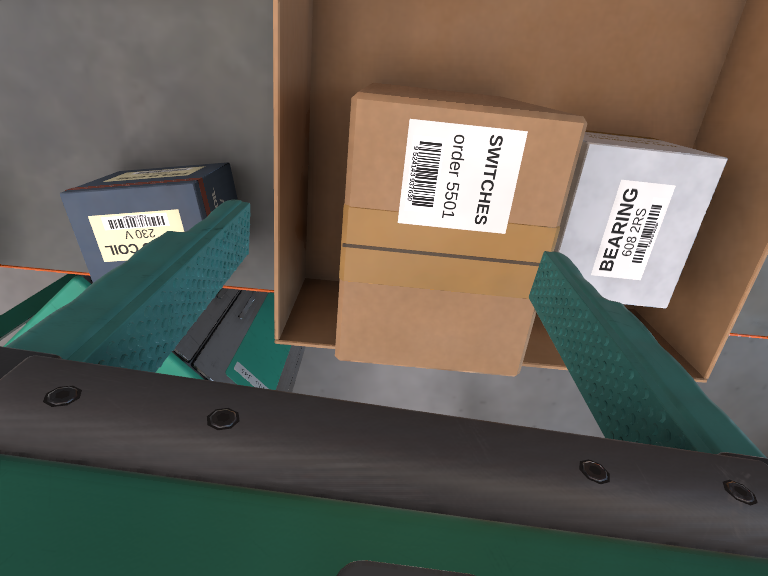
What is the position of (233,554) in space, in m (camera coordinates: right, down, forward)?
(-0.017, 0.030, 0.052)

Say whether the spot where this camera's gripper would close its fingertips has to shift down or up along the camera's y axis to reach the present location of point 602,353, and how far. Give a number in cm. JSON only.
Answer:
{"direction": "down", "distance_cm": 3.6}

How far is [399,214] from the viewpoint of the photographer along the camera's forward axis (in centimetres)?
25.4

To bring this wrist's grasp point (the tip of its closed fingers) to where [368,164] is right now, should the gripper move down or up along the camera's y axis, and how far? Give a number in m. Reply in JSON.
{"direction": "up", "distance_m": 0.048}

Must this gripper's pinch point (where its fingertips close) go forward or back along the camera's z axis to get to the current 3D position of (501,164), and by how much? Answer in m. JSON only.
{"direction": "forward", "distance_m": 0.034}

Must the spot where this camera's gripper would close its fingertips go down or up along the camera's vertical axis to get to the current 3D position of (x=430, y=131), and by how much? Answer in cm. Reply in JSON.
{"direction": "up", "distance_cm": 6.3}

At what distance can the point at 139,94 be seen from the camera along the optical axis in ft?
1.38

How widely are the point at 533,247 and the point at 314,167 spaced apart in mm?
252

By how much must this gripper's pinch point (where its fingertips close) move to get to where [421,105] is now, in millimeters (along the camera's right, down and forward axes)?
(14, -74, 23)

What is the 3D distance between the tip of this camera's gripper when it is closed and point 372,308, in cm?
7.8

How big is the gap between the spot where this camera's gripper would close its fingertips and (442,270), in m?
0.07

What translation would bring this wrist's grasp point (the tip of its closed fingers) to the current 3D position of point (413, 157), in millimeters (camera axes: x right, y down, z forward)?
(10, -51, 33)

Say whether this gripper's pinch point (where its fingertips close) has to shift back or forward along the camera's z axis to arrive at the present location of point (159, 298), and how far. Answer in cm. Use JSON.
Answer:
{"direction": "back", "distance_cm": 8.3}

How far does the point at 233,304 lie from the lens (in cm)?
91.2

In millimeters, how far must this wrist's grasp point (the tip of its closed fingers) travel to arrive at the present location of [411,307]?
77

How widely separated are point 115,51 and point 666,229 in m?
0.48

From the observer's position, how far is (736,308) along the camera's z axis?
358 millimetres

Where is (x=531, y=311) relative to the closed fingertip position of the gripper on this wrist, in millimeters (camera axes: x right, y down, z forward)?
(84, 30, 71)

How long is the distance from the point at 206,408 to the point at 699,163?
37.3 centimetres

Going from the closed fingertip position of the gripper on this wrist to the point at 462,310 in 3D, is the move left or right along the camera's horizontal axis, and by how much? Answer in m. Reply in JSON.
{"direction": "right", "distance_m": 0.042}
